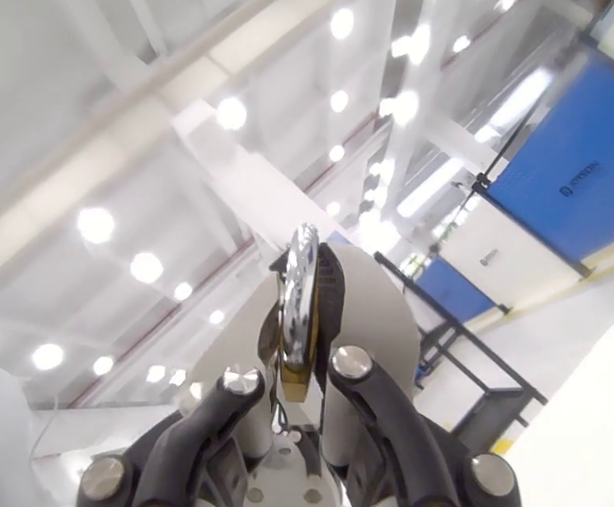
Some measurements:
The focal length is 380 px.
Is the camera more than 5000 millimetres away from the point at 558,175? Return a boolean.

false

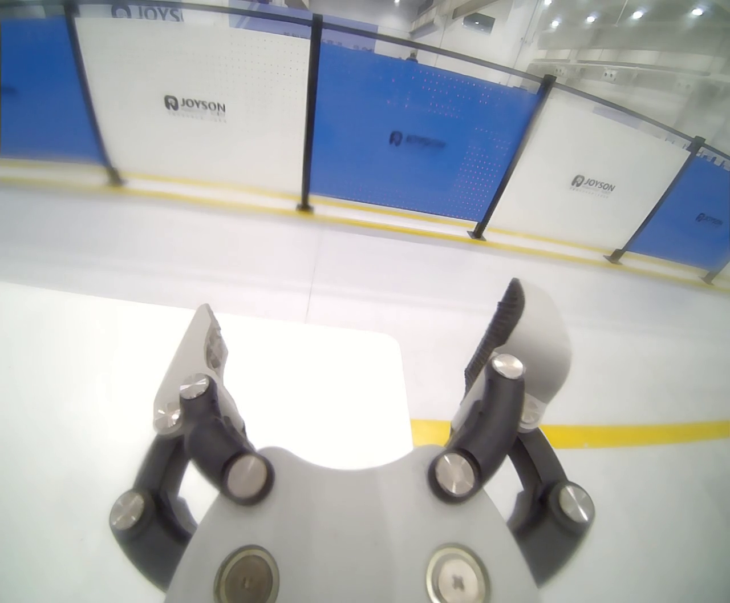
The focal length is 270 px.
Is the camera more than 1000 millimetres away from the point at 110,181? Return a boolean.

true

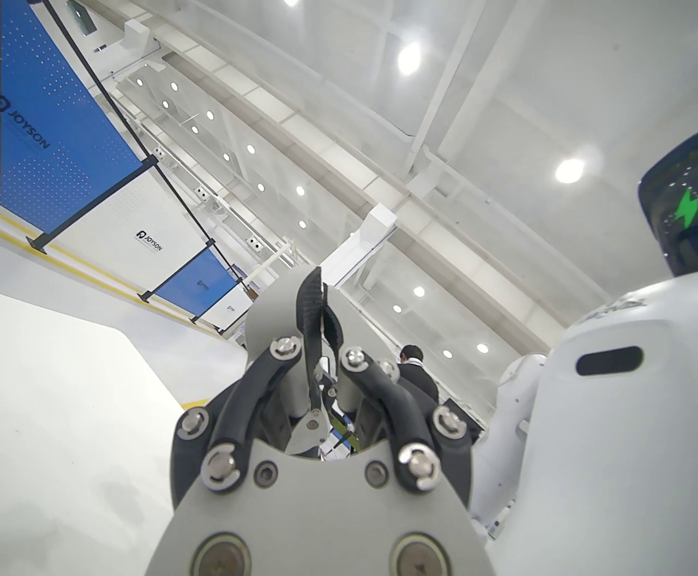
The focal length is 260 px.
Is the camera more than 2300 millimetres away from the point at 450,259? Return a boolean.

true

